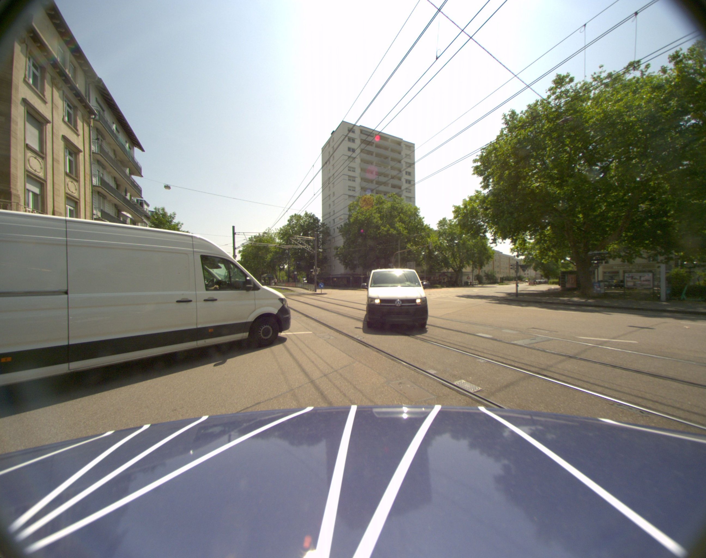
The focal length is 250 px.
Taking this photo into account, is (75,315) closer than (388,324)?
Yes

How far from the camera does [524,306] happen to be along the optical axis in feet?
48.6

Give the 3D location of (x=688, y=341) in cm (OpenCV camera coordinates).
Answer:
(870, 156, 646)

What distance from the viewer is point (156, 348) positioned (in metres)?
4.17

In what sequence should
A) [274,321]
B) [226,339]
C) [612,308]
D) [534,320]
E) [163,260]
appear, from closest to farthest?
[163,260]
[226,339]
[274,321]
[534,320]
[612,308]

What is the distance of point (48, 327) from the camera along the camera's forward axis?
3327 mm

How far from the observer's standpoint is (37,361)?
3.26 m

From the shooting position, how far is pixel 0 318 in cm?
305

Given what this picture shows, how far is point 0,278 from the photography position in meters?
3.09

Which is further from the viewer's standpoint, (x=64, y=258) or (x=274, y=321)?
(x=274, y=321)

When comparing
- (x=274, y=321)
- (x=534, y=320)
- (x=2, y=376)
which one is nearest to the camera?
(x=2, y=376)

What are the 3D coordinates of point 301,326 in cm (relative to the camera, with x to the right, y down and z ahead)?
(-193, 162, 896)

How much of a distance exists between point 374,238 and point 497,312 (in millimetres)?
39345

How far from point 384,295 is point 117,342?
614 centimetres

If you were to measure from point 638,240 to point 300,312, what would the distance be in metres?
33.1

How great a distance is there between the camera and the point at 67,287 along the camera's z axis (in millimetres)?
3493

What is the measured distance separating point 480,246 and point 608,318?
2136 inches

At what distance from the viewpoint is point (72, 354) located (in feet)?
11.4

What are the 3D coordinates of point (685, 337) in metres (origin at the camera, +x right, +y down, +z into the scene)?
(9.08, 1.53, 6.78)

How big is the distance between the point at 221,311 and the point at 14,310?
2489 millimetres

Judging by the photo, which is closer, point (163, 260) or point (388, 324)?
point (163, 260)

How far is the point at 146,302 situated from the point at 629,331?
12.5m

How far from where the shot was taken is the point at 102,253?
380 centimetres
